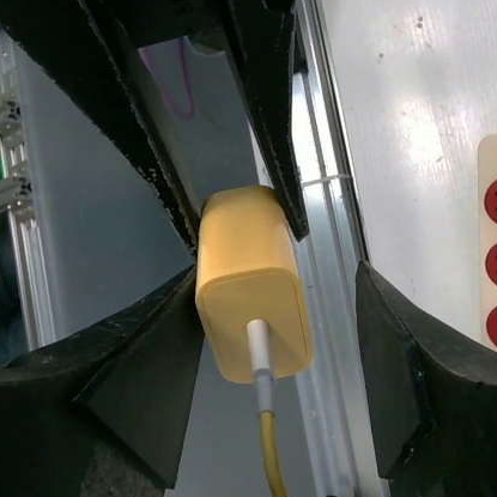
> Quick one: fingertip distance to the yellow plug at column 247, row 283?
The gap is 1.3 inches.
